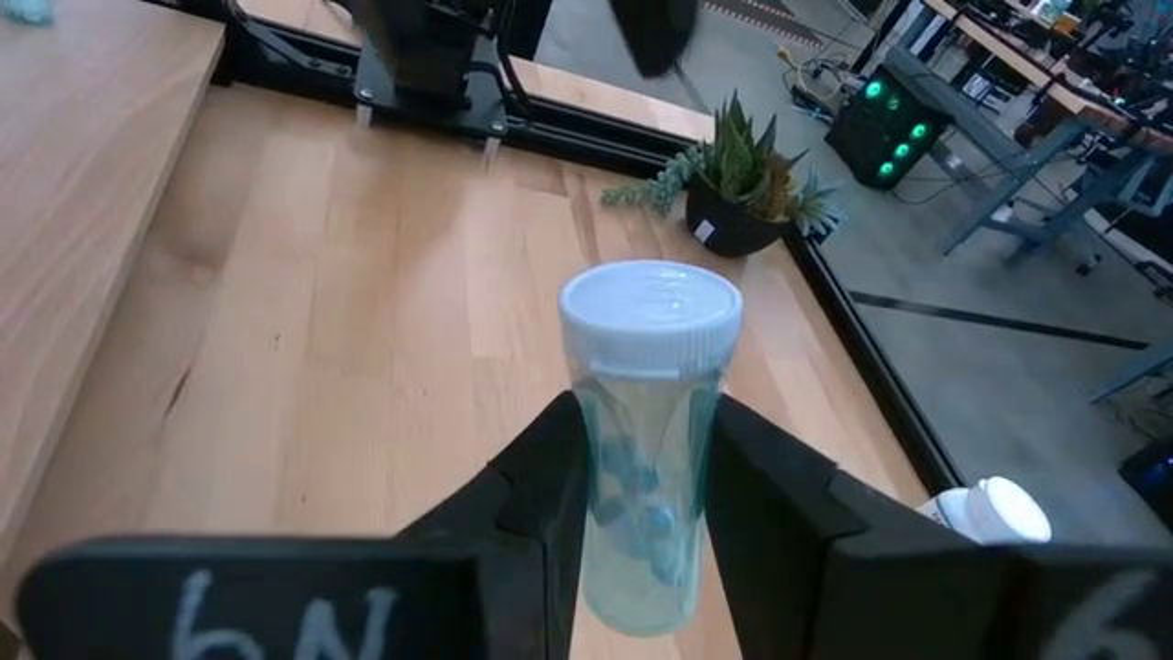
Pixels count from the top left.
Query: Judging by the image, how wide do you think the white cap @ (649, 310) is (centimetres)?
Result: 2.5 cm
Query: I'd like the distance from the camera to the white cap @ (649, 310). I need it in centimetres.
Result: 8.3 cm
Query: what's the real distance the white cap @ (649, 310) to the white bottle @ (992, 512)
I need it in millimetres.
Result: 343 mm
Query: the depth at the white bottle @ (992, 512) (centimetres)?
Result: 32.6 cm
